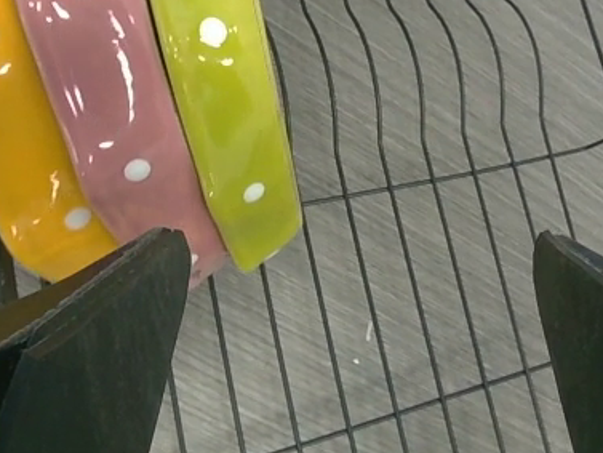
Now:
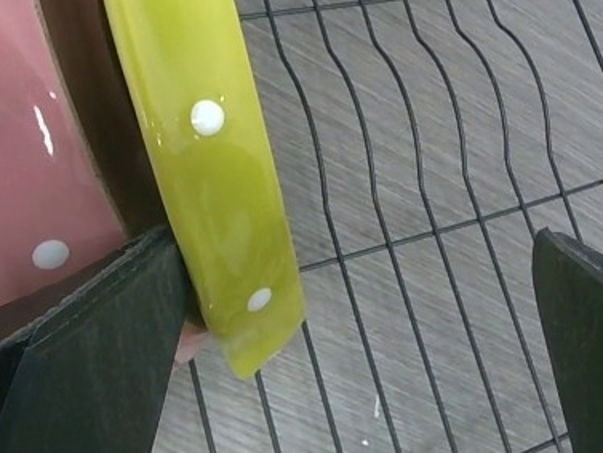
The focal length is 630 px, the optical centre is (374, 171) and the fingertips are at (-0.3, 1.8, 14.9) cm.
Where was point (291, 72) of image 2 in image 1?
[313, 28]
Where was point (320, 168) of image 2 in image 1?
[334, 117]
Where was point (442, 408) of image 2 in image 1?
[428, 339]
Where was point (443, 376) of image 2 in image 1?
[430, 311]
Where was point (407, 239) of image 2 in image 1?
[404, 185]
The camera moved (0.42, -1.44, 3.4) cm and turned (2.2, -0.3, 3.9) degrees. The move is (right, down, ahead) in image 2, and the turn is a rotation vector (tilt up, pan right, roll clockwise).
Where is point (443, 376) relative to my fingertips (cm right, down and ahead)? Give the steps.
Match in image 1: (430, 311)
Lens distortion: small
With the camera's turn undone = (430, 311) rotated by (-2.2, 0.3, -3.9) degrees = (444, 332)
Shift in y = 332 - 376 = -44 px
Pixels from centre = 332 - 171 = 161 px
Depth = (focal length × move down - pixels from centre × move ahead) / shift = (630 × (-1.44) - 161 × 3.4) / (-44) = (-907.2 - 547.4) / (-44) = -1454.6 / (-44) = 33.1 cm
Right of the camera = (x - centre x) × depth / focal length = (443 - 374) × 33.1 / 630 = 3.6 cm
Down from the camera = (y - centre y) × depth / focal length = (376 - 171) × 33.1 / 630 = 10.8 cm
From the fingertips = (right, down, depth) - fingertips = (3.6, 10.8, 33.1) - (-0.3, 1.8, 14.9) = (3.9, 9.0, 18.2) cm
Between the fingers? no
